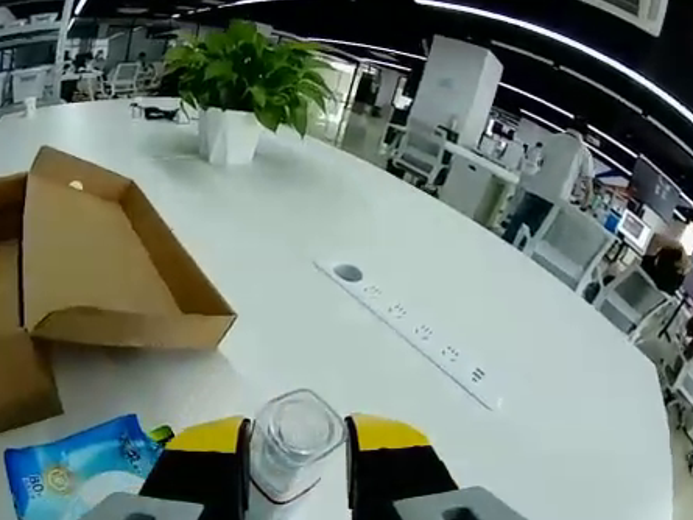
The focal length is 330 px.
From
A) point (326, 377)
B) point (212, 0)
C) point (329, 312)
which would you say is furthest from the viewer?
point (212, 0)

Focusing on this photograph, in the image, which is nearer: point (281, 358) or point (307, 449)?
point (307, 449)

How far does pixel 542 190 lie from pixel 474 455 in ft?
7.94

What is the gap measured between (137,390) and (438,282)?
432 mm

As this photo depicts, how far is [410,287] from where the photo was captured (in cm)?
46.1

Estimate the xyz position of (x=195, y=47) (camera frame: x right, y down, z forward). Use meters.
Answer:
(-0.300, -0.463, 0.539)

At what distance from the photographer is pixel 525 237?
186.7 cm

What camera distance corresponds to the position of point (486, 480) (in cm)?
22.5

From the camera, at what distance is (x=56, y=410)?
0.14m

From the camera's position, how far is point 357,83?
5.90 meters

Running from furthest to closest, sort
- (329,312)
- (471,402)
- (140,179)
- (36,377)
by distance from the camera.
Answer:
(140,179) → (329,312) → (471,402) → (36,377)

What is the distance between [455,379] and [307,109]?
60.8 cm

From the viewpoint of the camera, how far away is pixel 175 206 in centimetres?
45.9

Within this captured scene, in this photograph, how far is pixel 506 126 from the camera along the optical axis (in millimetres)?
5643

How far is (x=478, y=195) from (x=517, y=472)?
9.617 ft

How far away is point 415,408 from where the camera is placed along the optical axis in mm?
279

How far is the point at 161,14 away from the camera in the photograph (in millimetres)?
4466

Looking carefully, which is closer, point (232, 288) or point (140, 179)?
point (232, 288)

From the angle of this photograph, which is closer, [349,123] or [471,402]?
[471,402]

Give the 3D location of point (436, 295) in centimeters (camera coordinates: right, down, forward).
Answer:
(13.3, 5.0, 46.6)

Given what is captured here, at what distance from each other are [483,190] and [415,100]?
10.805ft

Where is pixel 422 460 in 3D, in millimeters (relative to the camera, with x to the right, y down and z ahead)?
(23, 53, 76)

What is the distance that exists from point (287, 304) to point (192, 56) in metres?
0.57
